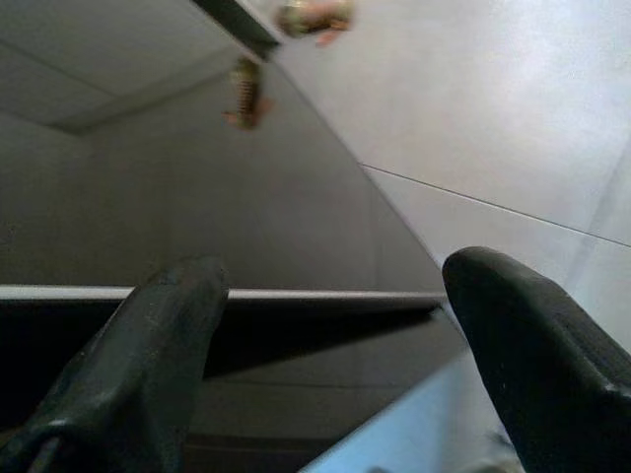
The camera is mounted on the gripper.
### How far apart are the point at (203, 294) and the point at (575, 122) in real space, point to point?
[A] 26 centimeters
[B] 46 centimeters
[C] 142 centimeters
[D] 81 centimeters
[D]

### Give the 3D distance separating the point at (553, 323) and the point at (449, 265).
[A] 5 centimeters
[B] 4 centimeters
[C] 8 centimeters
[B]

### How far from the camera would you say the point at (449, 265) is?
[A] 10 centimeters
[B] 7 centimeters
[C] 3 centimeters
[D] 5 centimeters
[A]

